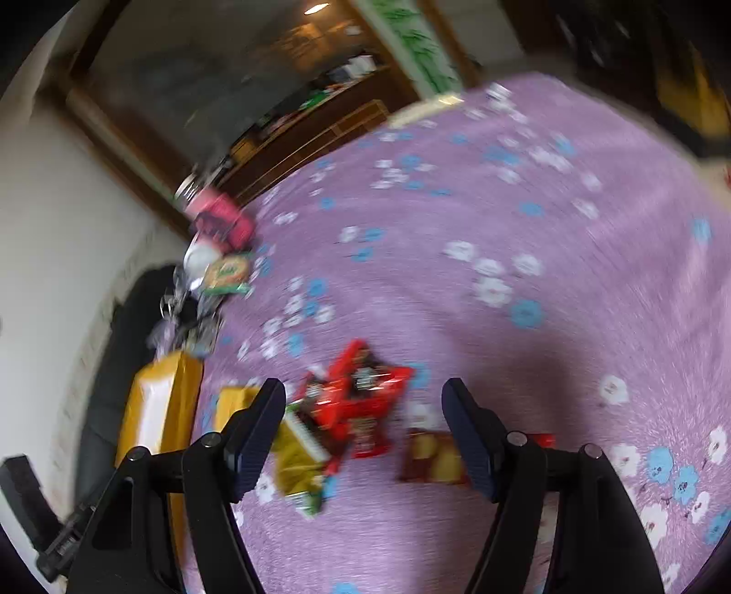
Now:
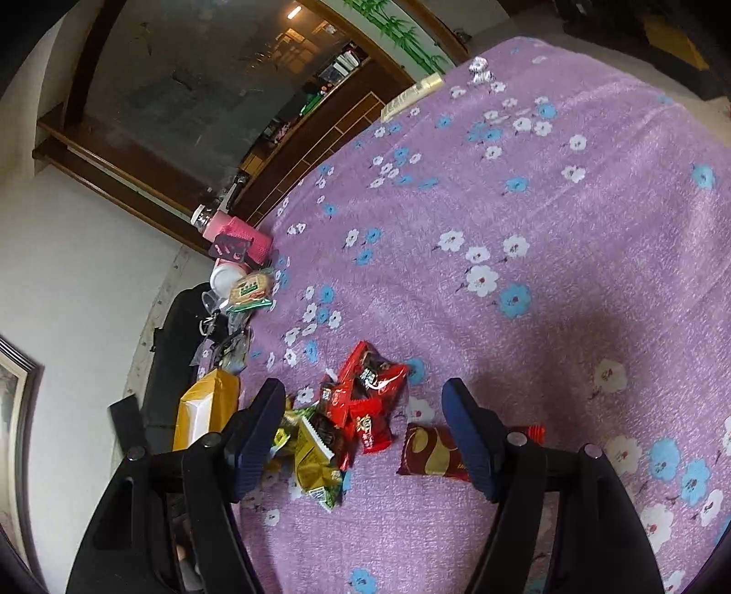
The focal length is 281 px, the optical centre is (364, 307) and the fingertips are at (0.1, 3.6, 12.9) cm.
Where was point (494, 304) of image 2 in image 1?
[504, 316]
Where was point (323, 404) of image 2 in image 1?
[307, 402]
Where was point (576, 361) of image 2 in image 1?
[582, 374]
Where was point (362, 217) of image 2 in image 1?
[362, 215]
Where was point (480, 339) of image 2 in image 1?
[490, 348]
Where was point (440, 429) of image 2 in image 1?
[442, 435]
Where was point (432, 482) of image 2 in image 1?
[434, 490]
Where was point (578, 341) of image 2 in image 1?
[584, 357]
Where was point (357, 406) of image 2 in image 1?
[350, 407]
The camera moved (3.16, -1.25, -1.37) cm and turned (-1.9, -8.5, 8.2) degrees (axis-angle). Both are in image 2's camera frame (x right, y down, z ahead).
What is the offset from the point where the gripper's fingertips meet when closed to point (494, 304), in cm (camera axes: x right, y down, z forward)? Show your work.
Match in image 1: (504, 316)
Lens distortion: too large to triangulate
Depth by eye ≈ 16.2 cm
Right of the camera ≈ 8.1 cm
Down from the camera ≈ -0.2 cm
From the fingertips = (right, down, depth) - fingertips = (8.1, -0.2, 16.2) - (0.1, 3.6, 12.9) = (8.0, -3.8, 3.3) cm
Between the fingers? no
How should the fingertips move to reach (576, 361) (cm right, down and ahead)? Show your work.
Match in image 1: (582, 374)
Lens distortion: too large to triangulate
Depth by eye ≈ 11.0 cm
Right of the camera ≈ 10.7 cm
Down from the camera ≈ 2.7 cm
From the fingertips = (right, down, depth) - fingertips = (10.7, 2.7, 11.0) - (0.1, 3.6, 12.9) = (10.6, -0.9, -1.9) cm
Between the fingers? no
